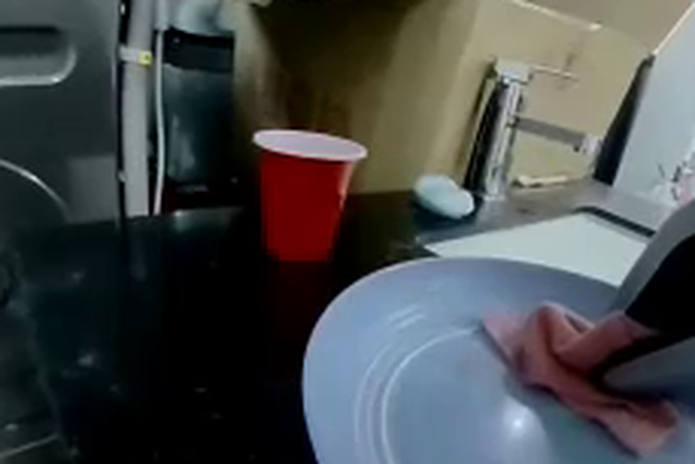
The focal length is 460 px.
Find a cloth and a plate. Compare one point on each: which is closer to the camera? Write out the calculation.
Cloth: at (553, 353), depth ≈ 21.9 cm
Plate: at (417, 416), depth ≈ 19.0 cm
Compare the depths: 19.0 < 21.9
Answer: plate
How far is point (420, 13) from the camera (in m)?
0.48
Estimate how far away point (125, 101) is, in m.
0.38
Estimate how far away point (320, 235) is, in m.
0.31
